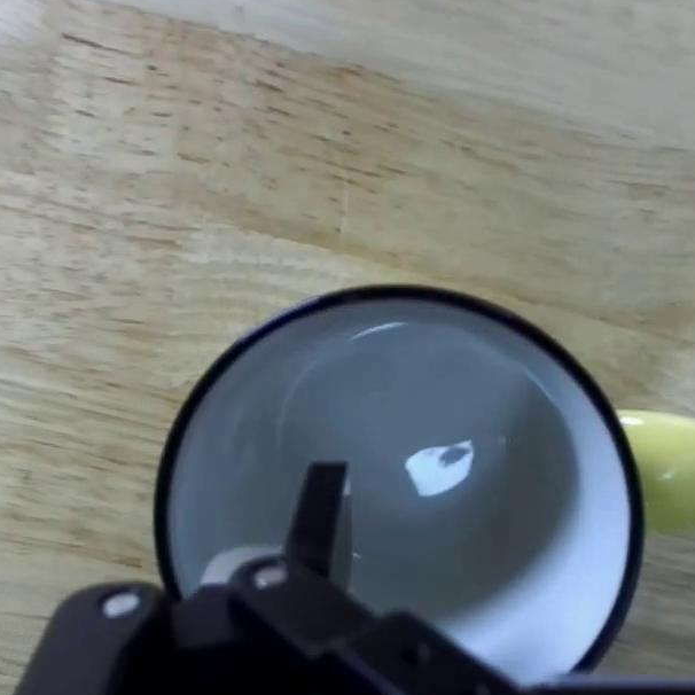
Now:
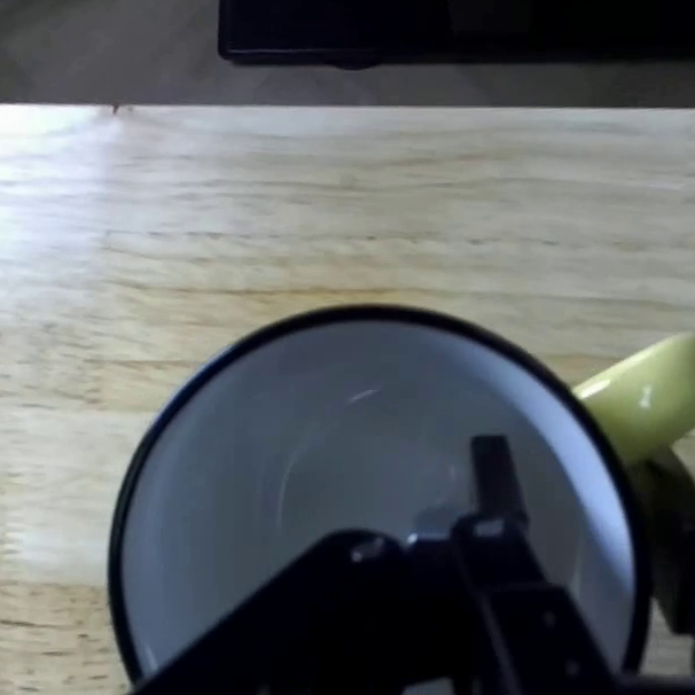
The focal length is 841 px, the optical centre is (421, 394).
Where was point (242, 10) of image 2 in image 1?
out of view
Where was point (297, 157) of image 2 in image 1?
out of view
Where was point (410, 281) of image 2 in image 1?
out of view
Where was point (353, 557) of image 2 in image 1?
on the gripper
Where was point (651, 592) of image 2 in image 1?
on the gripper
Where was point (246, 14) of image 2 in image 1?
out of view
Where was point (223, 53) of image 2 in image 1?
out of view
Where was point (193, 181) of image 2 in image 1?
out of view
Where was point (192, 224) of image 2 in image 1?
out of view
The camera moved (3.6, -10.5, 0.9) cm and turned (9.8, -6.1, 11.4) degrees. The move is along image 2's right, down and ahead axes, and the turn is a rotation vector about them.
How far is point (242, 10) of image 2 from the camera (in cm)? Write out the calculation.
Match in image 1: out of view, so can't triangulate
Depth by eye ≈ 91.9 cm
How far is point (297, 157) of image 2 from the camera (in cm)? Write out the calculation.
Match in image 1: out of view, so can't triangulate
Depth by eye ≈ 23.7 cm
